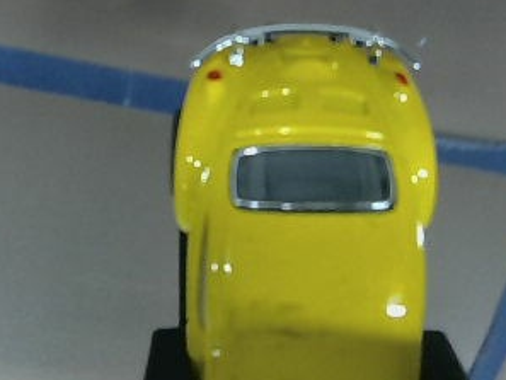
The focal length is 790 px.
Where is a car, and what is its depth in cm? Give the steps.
Location: (304, 143)
Endpoints: (184, 261), (425, 261)
Apparent size = 425 - 184 = 241 px
True size ≈ 3.9 cm
Distance = focal length · true size / apparent size = 790 · 3.9 / 241 = 12.8 cm
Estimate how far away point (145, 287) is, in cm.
21.9
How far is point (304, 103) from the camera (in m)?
0.129
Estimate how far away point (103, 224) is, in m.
0.209
